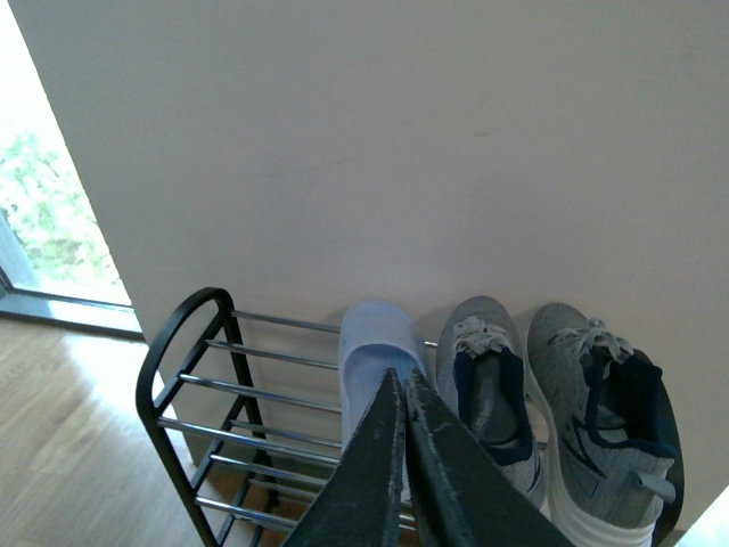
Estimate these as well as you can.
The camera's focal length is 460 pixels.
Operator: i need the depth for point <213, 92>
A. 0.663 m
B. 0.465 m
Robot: B
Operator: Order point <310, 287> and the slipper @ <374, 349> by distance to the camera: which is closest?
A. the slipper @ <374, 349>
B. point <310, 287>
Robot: A
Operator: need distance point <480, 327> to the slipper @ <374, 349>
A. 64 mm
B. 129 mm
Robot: B
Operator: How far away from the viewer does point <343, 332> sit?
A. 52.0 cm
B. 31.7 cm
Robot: A
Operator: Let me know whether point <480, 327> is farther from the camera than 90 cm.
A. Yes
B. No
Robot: B
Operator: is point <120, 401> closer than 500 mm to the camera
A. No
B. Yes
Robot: A
